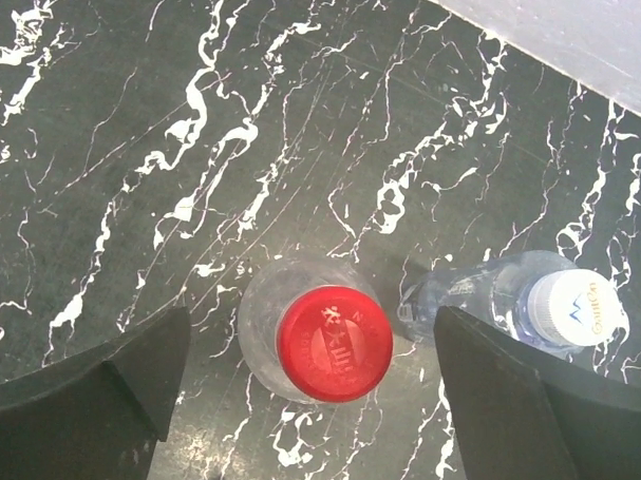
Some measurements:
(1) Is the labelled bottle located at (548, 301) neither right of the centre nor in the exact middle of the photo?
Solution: No
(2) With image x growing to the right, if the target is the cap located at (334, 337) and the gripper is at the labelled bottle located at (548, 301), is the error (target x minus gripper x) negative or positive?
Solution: Negative
